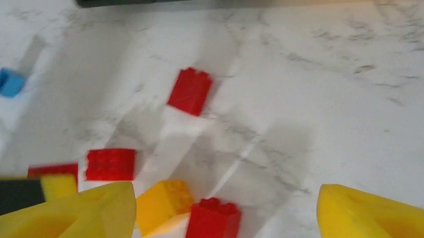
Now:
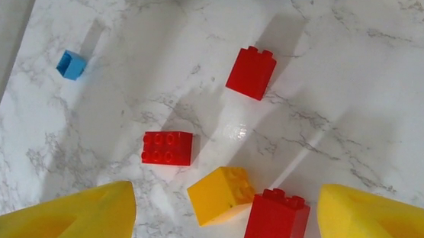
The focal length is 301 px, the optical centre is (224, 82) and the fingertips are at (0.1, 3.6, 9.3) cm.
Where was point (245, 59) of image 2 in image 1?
[185, 79]
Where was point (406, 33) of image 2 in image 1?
[317, 58]
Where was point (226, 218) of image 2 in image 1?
[166, 228]
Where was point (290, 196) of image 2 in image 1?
[224, 203]
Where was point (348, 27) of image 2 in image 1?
[273, 52]
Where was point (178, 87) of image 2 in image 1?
[121, 105]
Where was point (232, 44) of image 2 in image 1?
[172, 65]
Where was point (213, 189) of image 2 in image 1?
[154, 202]
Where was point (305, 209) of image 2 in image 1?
[237, 214]
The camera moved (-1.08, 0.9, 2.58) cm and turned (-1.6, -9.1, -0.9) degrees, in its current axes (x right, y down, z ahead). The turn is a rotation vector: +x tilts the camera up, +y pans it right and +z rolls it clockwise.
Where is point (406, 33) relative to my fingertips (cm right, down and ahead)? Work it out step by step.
Match in image 1: (317, 58)
Lens distortion: small
Without the rotation = (317, 58) rotated by (1.6, 9.1, 0.9) degrees = (373, 50)
Shift in x = 373 - 406 = -33 px
Pixels from centre = 373 - 224 = 149 px
Depth = (focal length * move right - pixels from centre * move ahead) / shift = (301 * (-1.08) - 149 * 2.58) / (-33) = (-325.08 - 384.42) / (-33) = -709.5 / (-33) = 21.5 cm
Right of the camera = (x - centre x) * depth / focal length = (406 - 224) * 21.5 / 301 = 13.0 cm
Down from the camera = (y - centre y) * depth / focal length = (33 - 82) * 21.5 / 301 = -3.5 cm
Offset = (right, down, depth) - fingertips = (13.0, -3.5, 21.5) - (0.1, 3.6, 9.3) = (12.9, -7.1, 12.2) cm
Would the fingertips close on that exact spot? no
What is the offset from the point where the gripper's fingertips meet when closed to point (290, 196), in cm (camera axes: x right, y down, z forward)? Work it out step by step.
Match in image 1: (224, 203)
Lens distortion: small
Without the rotation = (224, 203) rotated by (1.6, 9.1, 0.9) degrees = (270, 195)
Shift in x = 270 - 290 = -20 px
Pixels from centre = 270 - 224 = 46 px
Depth = (focal length * move right - pixels from centre * move ahead) / shift = (301 * (-1.08) - 46 * 2.58) / (-20) = (-325.08 - 118.68) / (-20) = -443.76 / (-20) = 22.2 cm
Right of the camera = (x - centre x) * depth / focal length = (290 - 224) * 22.2 / 301 = 4.9 cm
Down from the camera = (y - centre y) * depth / focal length = (196 - 82) * 22.2 / 301 = 8.4 cm
Offset = (right, down, depth) - fingertips = (4.9, 8.4, 22.2) - (0.1, 3.6, 9.3) = (4.8, 4.8, 12.9) cm
Would the fingertips close on that exact spot? no
